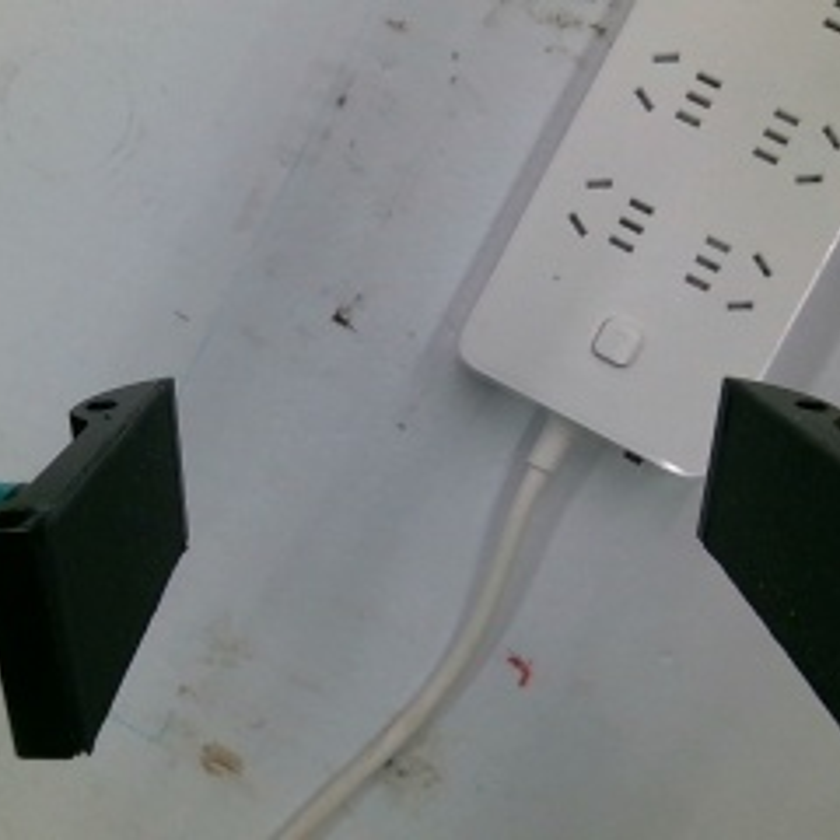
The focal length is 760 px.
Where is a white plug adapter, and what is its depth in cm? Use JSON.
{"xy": [750, 96], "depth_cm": 22.3}
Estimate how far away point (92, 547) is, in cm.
8.3
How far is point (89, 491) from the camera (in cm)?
8.2
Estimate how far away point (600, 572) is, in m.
0.256
